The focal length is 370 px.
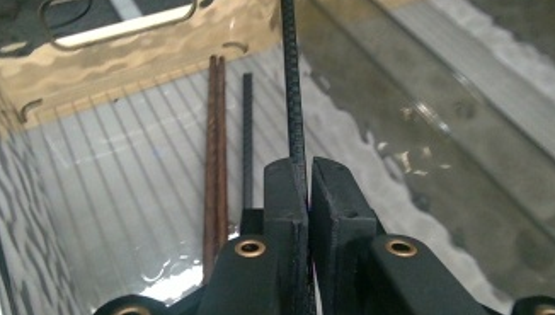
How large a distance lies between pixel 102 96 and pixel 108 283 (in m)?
0.117

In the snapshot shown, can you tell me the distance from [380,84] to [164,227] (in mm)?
125

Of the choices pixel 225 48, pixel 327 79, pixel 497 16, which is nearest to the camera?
pixel 327 79

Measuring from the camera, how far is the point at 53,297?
0.127 meters

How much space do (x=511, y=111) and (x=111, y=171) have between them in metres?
0.269

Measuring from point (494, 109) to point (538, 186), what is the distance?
35 mm

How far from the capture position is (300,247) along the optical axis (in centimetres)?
8.0

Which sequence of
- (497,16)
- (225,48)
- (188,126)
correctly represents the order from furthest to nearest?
(497,16), (225,48), (188,126)

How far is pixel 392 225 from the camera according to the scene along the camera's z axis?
18.8 cm

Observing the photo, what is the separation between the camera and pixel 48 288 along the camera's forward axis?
0.410 ft

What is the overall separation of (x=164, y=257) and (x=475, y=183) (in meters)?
0.141

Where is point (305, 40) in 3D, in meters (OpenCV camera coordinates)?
(0.015, -0.065, 0.205)

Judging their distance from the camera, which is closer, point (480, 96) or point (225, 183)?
point (480, 96)

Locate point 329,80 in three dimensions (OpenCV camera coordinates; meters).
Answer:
(0.028, -0.041, 0.199)

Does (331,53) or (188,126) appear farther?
(188,126)

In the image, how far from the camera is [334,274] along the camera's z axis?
79 millimetres

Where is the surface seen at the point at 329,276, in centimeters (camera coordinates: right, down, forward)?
(1.1, 2.6, 7.9)

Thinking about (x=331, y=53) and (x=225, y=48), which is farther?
(x=225, y=48)

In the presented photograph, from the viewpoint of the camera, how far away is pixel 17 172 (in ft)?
0.503

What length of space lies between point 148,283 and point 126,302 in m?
0.122

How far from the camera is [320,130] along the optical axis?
0.223 metres

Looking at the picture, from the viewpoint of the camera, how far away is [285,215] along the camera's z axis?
8.0cm

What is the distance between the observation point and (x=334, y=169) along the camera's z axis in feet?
0.323
